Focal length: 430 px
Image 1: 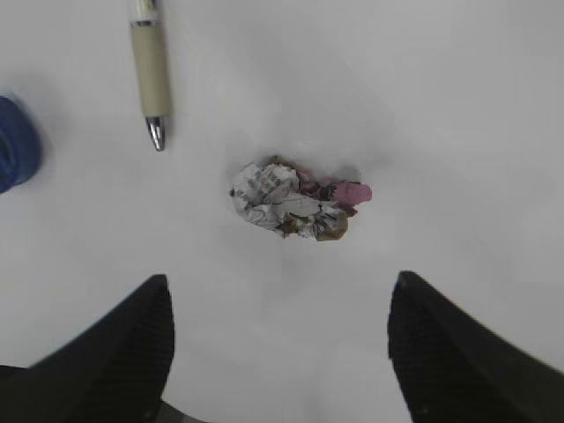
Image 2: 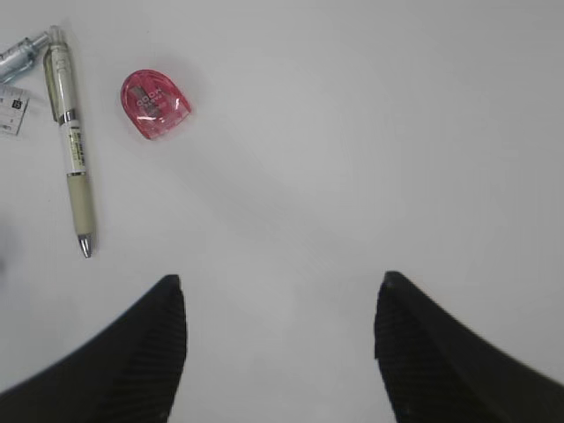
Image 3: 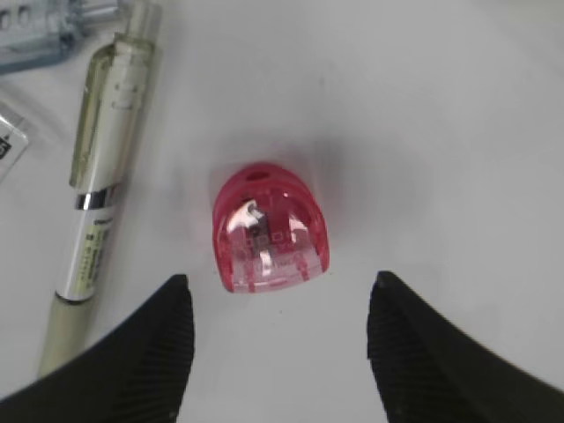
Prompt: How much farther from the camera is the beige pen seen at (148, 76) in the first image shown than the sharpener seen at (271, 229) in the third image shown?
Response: 2.0 inches

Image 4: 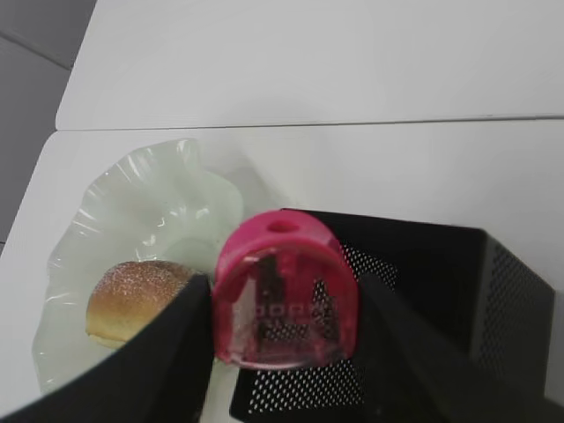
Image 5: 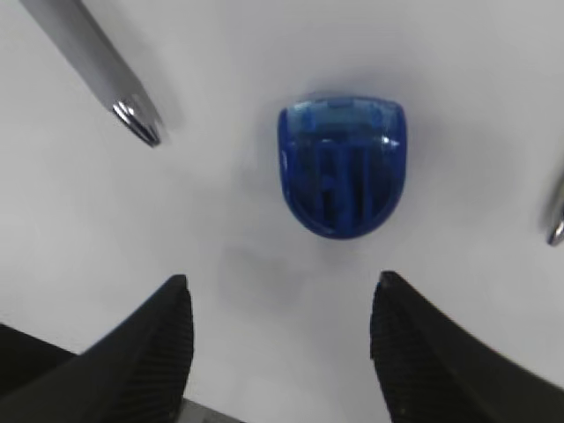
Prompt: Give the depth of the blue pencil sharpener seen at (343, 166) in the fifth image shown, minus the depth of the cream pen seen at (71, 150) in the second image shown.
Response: -6.0 inches

